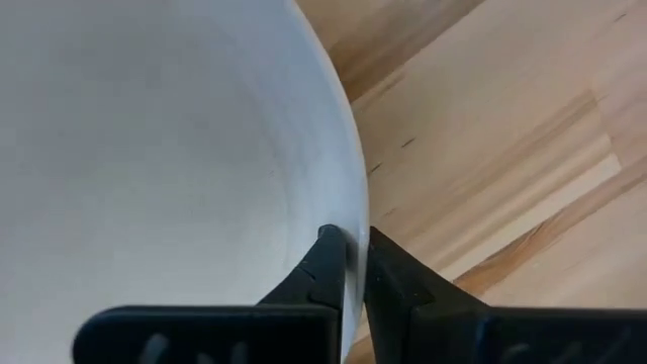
The point at x=57, y=314 has a depth from the camera of 121 mm.
The point at x=48, y=307 has a depth from the camera of 120 mm.
The point at x=420, y=207 has a depth from the camera of 123 mm.
The point at x=84, y=208 has a depth from the camera of 114 mm.
